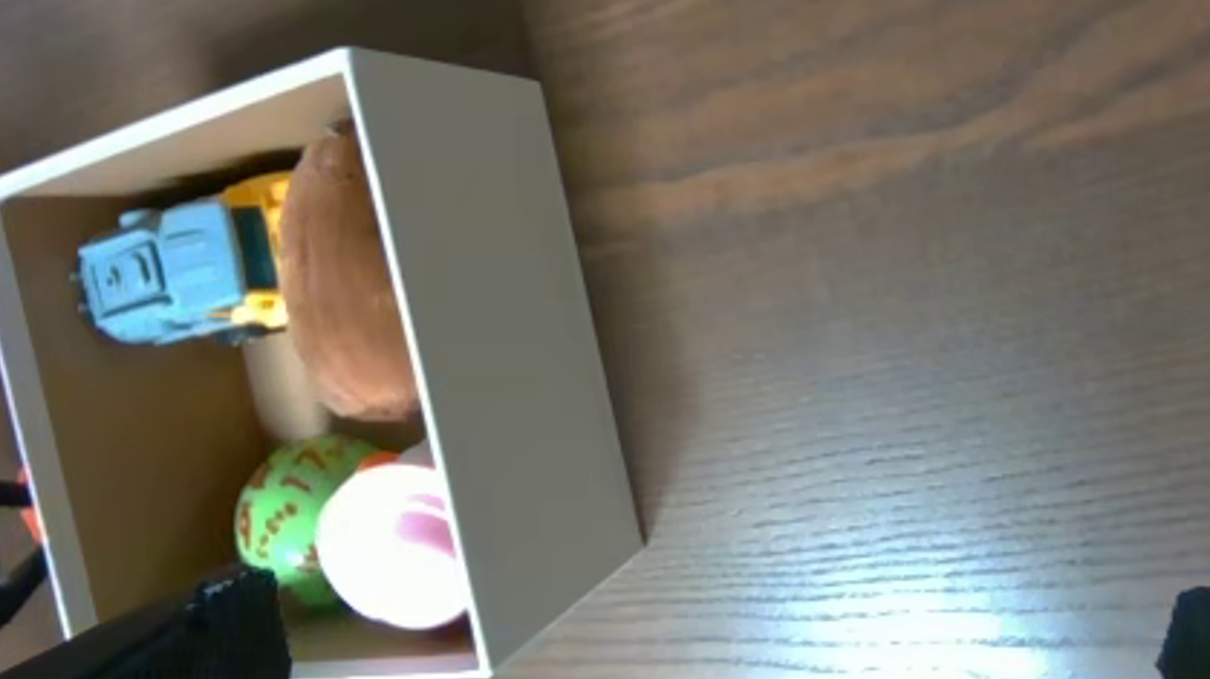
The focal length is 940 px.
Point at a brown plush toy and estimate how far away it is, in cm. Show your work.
Pixel: (336, 270)
Edge pixels: (304, 152), (366, 416)
Size in pixels = √((366 − 304)² + (416 − 152)²) = 271 px
Real size ≈ 8.9 cm
Distance from the camera = focal length × real size ÷ size in pixels = 940 × 8.9 ÷ 271 = 30.9 cm
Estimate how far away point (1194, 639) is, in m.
0.09
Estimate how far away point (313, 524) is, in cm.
34.8
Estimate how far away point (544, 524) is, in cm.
30.7
